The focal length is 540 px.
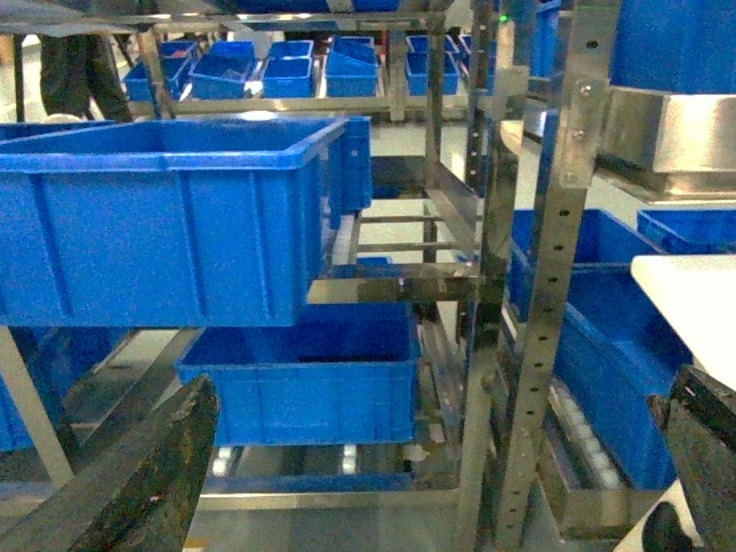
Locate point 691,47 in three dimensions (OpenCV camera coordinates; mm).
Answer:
(353, -251, 570)

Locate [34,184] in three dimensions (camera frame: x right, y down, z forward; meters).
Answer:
(-0.294, -0.081, 0.494)

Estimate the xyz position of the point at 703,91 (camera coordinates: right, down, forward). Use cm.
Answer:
(35.5, -19.7, 55.2)

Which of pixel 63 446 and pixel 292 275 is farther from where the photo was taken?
pixel 63 446

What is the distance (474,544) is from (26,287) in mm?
829

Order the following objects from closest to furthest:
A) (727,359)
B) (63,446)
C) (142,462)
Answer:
(142,462)
(727,359)
(63,446)

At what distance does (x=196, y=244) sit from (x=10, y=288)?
0.634ft

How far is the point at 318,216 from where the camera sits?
616mm

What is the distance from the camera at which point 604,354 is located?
0.807m

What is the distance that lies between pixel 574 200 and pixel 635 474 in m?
0.417

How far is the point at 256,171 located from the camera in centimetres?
47.8

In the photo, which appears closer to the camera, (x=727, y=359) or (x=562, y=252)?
(x=727, y=359)

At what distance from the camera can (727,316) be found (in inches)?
19.16

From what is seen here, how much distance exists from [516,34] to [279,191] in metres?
0.301

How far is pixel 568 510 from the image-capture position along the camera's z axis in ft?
2.580

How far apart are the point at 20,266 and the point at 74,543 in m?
0.550

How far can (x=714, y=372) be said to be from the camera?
435 millimetres

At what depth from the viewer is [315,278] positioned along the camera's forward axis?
2.241ft

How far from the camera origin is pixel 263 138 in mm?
919

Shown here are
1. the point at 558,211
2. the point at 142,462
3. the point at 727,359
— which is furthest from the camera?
the point at 558,211

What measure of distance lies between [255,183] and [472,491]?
2.152 feet

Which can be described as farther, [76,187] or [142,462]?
[76,187]

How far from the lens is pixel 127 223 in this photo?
0.504 meters
